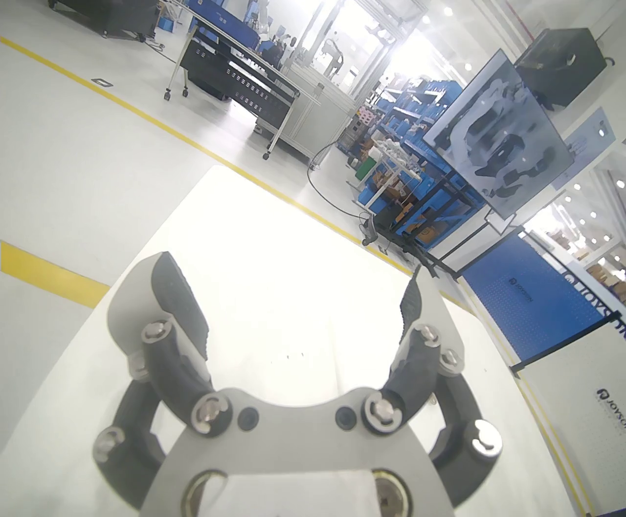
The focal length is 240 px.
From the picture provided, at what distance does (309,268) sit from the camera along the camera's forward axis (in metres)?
0.431

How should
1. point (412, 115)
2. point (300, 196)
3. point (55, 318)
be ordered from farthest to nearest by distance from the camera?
point (412, 115), point (300, 196), point (55, 318)

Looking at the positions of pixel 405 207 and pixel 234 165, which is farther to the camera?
pixel 405 207

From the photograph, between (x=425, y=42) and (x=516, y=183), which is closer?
(x=516, y=183)

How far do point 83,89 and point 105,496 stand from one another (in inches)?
95.71

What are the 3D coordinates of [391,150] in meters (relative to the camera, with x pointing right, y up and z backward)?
(1.149, 1.406, -3.016)

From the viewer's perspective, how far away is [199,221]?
1.119 feet

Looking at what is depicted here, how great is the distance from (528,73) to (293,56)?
2794 mm

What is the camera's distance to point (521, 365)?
2.521m

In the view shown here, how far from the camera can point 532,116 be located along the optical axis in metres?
1.821

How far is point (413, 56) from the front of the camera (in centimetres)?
447.8

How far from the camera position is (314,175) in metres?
3.106

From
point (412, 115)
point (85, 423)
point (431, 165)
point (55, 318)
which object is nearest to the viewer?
point (85, 423)

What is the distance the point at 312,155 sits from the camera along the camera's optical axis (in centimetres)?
306.1

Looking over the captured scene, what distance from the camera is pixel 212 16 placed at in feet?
5.925

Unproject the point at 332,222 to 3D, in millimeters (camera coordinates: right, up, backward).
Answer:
(297, 369, -2416)

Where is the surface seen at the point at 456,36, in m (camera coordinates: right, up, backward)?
(2.659, 3.877, -3.728)

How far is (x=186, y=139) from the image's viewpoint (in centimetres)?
187.4

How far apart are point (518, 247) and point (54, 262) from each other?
4400 mm

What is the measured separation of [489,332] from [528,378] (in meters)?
0.655

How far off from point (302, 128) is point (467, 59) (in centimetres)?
370.4

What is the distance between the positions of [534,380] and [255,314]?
11.729ft

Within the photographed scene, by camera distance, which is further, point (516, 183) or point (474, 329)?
point (516, 183)
